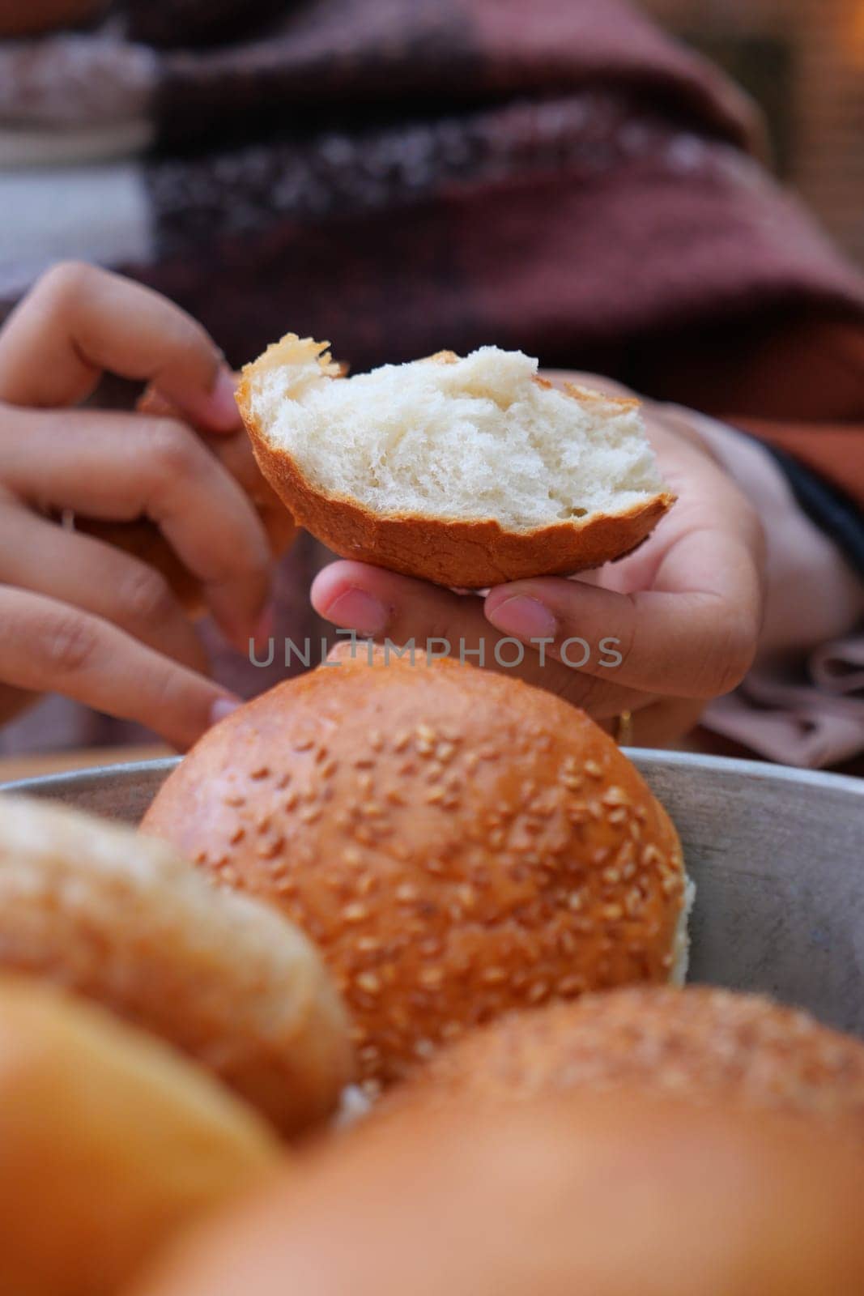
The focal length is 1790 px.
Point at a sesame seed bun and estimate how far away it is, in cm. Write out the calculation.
Location: (434, 844)
Edge pixels: (181, 762), (679, 926)
Size in the image = sqrt((679 - 181)^2 + (926 - 762)^2) = 524 px
True size ≈ 9.5 cm
Distance from the camera = focal length * true size / size in the image = 1790 * 9.5 / 524 = 32.5 cm
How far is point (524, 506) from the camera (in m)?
0.39
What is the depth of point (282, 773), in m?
0.33
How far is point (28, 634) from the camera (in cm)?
45.5
